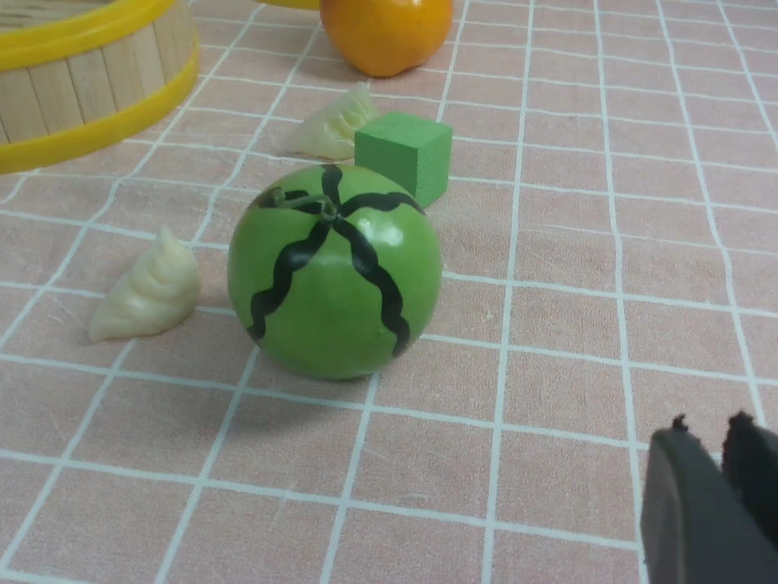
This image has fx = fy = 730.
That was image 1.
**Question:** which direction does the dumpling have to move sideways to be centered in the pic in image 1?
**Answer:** right

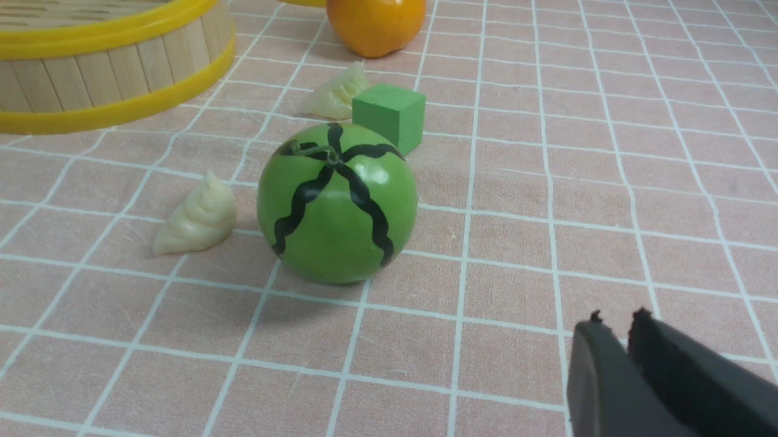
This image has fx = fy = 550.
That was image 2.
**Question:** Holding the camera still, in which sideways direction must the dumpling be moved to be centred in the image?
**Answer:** right

